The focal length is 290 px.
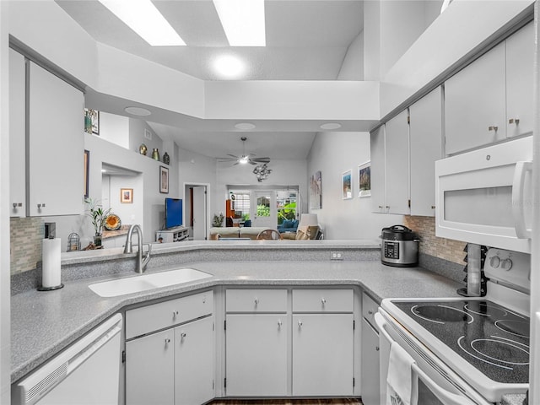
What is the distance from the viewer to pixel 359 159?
3805 mm

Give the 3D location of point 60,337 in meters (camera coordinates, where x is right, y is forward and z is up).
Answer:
(-0.79, 1.09, -0.51)

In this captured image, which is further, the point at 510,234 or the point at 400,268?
the point at 400,268

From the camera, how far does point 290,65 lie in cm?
417

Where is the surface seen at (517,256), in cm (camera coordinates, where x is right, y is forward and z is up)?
(108, 126, -23)

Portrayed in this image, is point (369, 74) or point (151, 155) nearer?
point (369, 74)

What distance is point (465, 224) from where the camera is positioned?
1.15 metres

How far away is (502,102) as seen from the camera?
3.83 feet

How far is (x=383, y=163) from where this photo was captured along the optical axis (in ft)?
7.52

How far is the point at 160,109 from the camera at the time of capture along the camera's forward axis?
6.86 feet

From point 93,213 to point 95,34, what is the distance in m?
2.59

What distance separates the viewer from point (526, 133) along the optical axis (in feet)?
3.48

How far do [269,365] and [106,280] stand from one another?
1.24 metres

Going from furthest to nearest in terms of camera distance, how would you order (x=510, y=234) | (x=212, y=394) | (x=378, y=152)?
(x=378, y=152) > (x=212, y=394) > (x=510, y=234)

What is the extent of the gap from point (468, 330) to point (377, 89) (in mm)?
1811

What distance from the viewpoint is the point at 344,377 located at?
1.98 meters

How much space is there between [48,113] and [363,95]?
2.06 metres

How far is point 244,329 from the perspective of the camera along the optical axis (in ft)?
6.51

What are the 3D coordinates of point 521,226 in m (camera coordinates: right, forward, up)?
(0.64, 0.74, -0.06)

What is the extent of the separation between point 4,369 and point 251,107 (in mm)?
2021

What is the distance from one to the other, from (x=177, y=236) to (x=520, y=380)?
23.6 ft

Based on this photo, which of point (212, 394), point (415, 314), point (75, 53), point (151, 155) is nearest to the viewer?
point (415, 314)

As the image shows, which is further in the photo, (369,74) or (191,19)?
(191,19)
